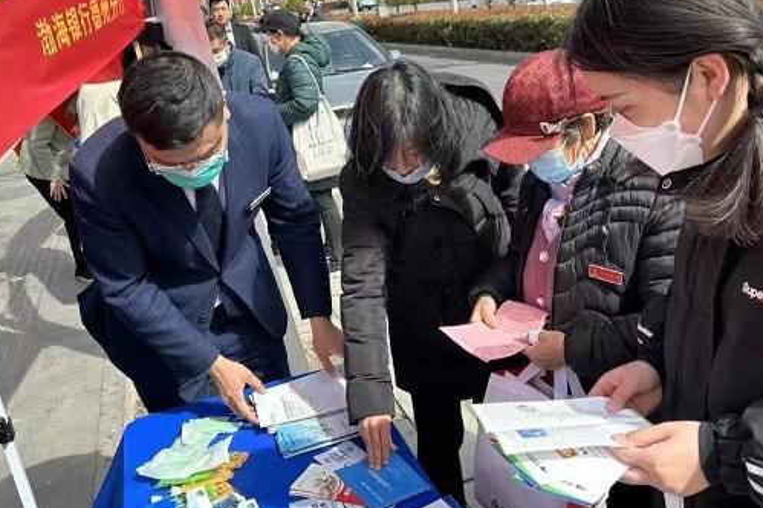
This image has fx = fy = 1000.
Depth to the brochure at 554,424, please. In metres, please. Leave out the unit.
1.35
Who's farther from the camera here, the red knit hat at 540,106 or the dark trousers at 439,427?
dark trousers
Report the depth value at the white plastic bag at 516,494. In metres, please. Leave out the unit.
1.80
